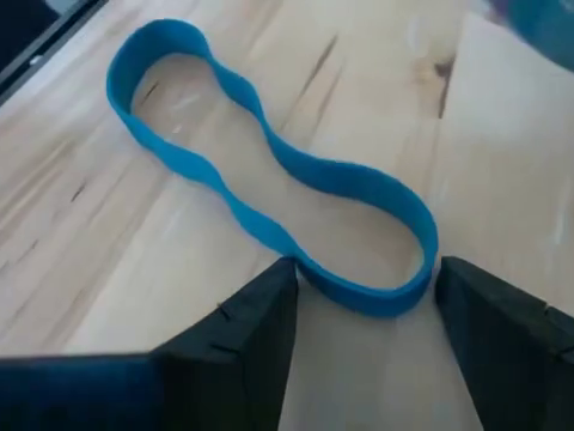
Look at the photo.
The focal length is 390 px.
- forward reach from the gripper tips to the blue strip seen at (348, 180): 21 millimetres.
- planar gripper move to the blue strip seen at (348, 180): 6 millimetres left; 24 millimetres up.
